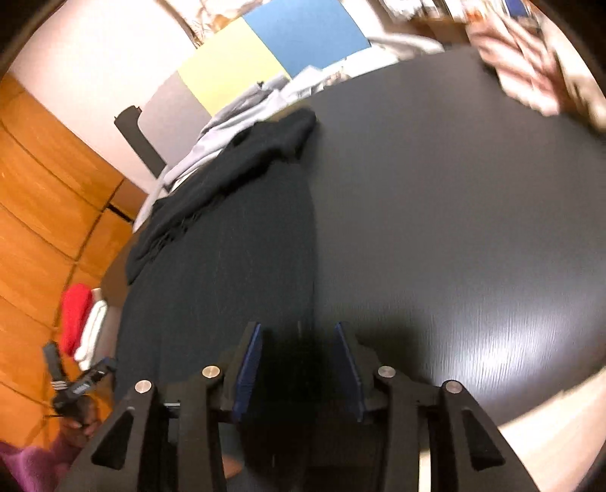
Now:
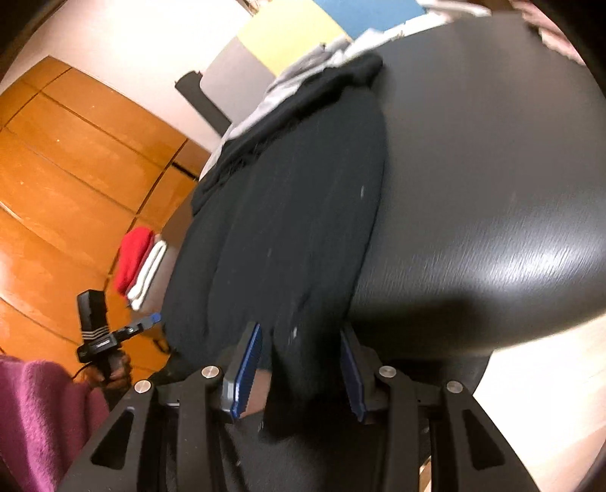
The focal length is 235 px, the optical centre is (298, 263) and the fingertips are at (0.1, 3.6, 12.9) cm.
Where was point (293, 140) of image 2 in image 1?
[220, 217]
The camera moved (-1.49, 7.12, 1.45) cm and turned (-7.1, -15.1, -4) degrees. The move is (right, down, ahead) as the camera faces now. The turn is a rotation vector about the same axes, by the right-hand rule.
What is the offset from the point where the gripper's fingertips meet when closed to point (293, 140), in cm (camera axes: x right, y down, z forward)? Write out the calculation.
In image 1: (220, 217)
Lens distortion: too large to triangulate
Depth ≈ 27.6 cm
Right of the camera ≈ -0.6 cm
Down from the camera ≈ -16.0 cm
From the fingertips = (right, down, depth) - fingertips = (-0.6, -16.0, 27.6) - (0.1, 3.6, 12.9) = (-0.7, -19.6, 14.7) cm
Between the fingers? no
